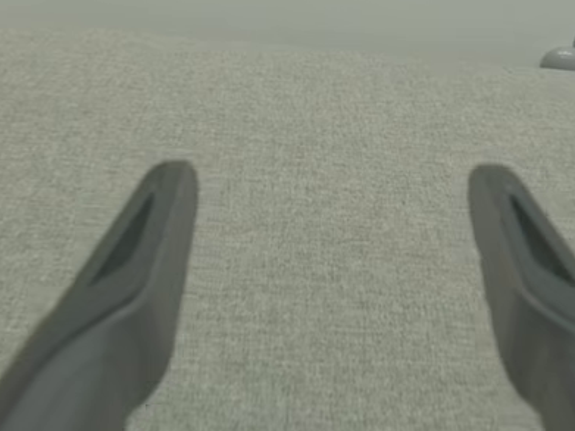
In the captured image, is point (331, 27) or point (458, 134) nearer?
point (458, 134)

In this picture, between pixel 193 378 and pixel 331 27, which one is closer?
pixel 193 378

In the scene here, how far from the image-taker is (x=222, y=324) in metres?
0.227

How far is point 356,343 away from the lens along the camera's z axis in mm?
223

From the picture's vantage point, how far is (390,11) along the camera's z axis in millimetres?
667

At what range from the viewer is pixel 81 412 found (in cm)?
7.4

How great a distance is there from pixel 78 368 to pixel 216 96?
0.271m

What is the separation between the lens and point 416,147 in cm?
30.7

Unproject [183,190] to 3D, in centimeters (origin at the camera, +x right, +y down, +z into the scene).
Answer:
(-1.4, -0.3, 9.9)

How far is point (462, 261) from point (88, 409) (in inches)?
7.68

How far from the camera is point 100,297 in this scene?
8.3 centimetres

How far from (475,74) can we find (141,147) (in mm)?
188

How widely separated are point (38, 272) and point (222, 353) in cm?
6.8

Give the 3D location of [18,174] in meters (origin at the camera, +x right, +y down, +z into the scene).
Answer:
(-0.100, -0.016, 0.279)

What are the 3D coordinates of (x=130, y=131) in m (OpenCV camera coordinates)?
(-0.065, -0.035, 0.306)

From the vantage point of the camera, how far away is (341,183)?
28.3 cm

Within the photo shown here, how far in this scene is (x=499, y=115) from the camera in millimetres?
338

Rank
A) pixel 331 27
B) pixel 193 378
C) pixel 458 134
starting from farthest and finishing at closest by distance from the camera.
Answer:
pixel 331 27 → pixel 458 134 → pixel 193 378

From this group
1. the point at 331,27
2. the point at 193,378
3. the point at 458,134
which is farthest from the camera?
the point at 331,27

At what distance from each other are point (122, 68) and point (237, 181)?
0.116m

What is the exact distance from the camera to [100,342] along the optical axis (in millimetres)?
79
